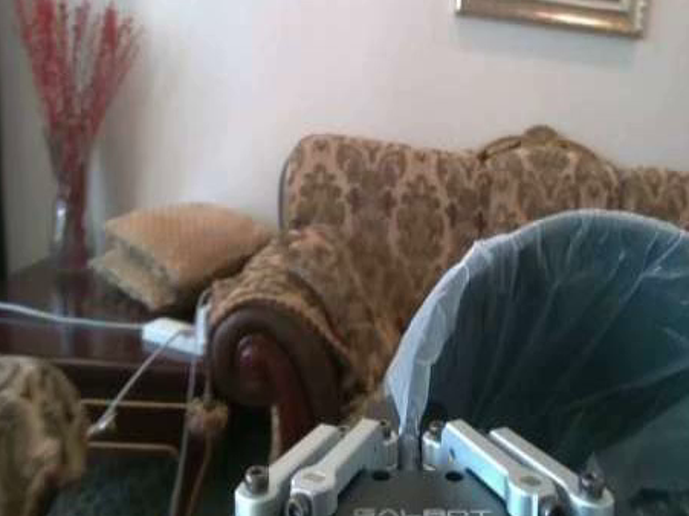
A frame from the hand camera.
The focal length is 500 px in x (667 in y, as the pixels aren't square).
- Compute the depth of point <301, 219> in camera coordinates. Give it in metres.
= 1.801
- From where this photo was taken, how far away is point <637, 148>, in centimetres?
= 212.0
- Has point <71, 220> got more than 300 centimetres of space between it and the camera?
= nope
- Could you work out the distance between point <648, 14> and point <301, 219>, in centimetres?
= 164.4
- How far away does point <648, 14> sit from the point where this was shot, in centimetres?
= 204.6
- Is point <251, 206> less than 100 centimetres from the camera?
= nope
